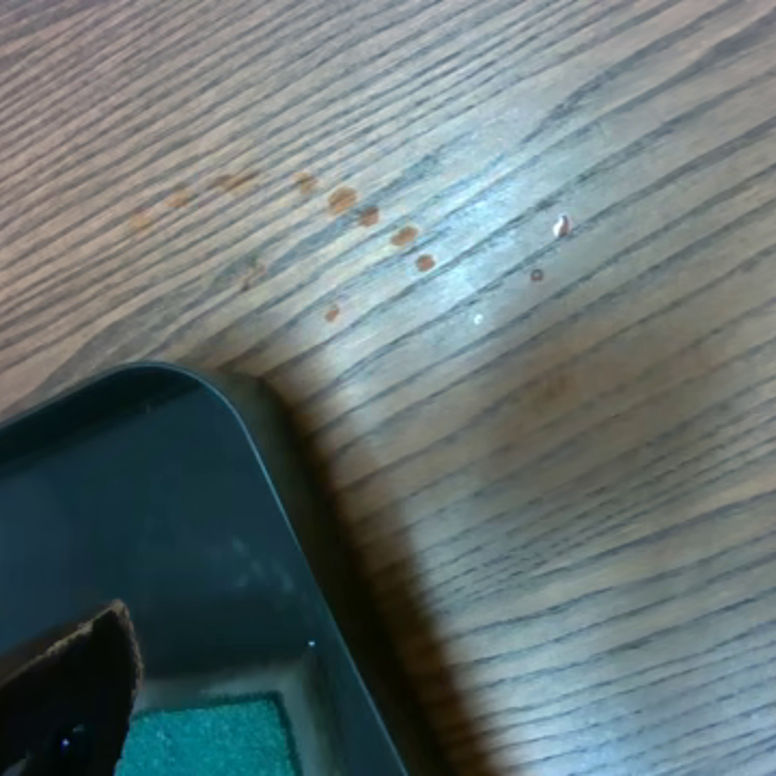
tip-to-green sponge offset = 66 mm left, 91 mm down, 56 mm forward
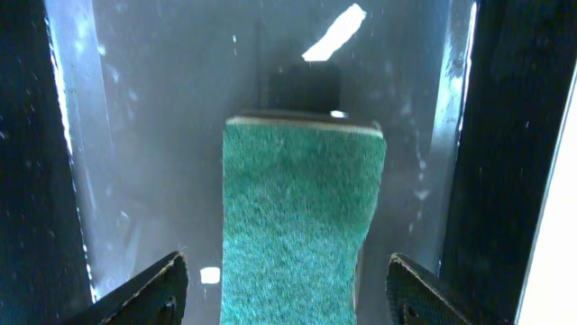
tip-to-green sponge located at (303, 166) offset = 6 mm right, 28 mm up, 19 mm forward
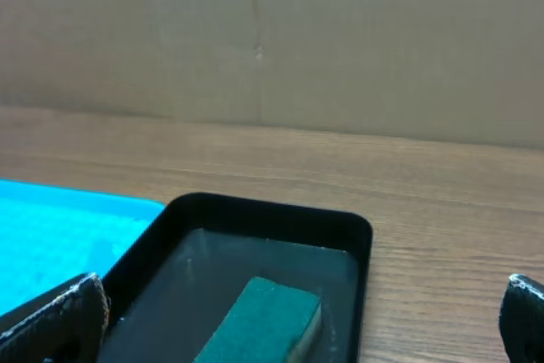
tip-to-green sponge offset = 27 mm left, 149 mm down, 110 mm forward
